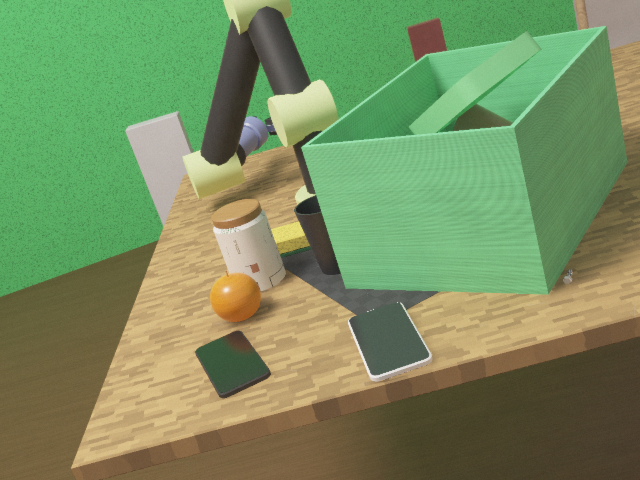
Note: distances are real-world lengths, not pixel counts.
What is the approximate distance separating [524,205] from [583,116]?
23.5cm

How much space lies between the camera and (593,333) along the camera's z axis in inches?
36.31

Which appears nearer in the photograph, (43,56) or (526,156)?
(526,156)

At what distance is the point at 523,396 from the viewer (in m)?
2.085

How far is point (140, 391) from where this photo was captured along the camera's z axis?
1.085 metres

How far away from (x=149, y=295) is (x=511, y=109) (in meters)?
0.673

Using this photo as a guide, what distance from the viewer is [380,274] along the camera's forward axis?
1134 mm

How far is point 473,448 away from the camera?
1963mm

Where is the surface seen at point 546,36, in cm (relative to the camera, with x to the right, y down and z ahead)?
(34.7, -31.2, 125.7)

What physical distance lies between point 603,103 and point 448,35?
2875 mm

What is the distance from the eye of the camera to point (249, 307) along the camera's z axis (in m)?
1.158

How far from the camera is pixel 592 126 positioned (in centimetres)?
115.2

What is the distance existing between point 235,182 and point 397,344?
0.737 m

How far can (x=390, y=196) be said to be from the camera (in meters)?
1.060

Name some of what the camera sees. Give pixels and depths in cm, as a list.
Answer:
- phone (389, 342): 99.8 cm

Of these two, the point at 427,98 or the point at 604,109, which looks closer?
the point at 604,109

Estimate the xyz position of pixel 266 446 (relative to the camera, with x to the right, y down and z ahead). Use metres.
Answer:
(-0.144, 0.556, 2.210)

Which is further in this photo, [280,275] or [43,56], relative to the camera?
[43,56]
